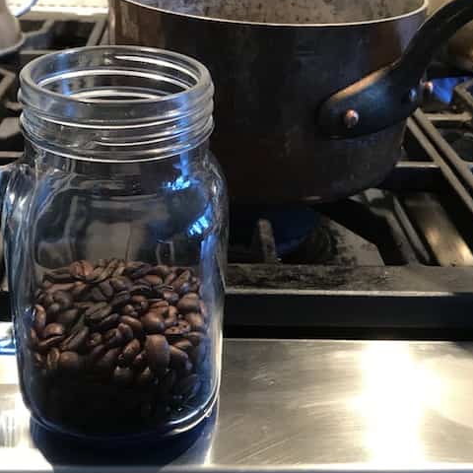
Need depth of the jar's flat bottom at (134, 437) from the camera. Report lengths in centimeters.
43.6 centimeters
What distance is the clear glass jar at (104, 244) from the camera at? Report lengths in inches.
17.8 inches
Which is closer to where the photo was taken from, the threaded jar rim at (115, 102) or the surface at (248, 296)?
The threaded jar rim at (115, 102)
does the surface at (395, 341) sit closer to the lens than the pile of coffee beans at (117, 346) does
No
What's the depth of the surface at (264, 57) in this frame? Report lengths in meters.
0.492 meters
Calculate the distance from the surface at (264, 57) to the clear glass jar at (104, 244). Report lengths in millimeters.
107 millimeters
